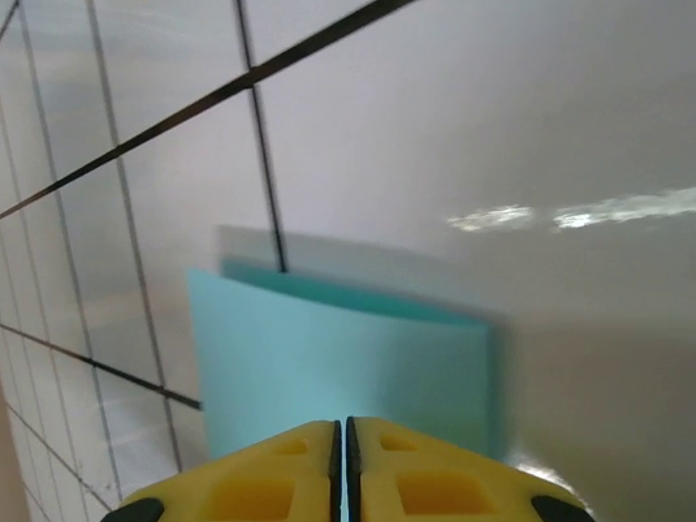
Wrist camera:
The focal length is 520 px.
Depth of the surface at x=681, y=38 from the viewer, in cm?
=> In camera coordinates, the surface at x=681, y=38 has a depth of 6.4 cm.
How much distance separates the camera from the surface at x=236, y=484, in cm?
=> The distance between the lens and the surface at x=236, y=484 is 7.0 cm.
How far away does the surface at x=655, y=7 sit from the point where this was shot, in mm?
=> From the viewpoint of this photo, the surface at x=655, y=7 is 65 mm away.
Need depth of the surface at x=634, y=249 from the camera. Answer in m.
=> From the lens, the surface at x=634, y=249 is about 0.072 m away.
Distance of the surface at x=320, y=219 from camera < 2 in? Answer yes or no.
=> no
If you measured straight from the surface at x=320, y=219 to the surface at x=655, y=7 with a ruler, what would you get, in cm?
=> A straight line from the surface at x=320, y=219 to the surface at x=655, y=7 would be 7.4 cm long.
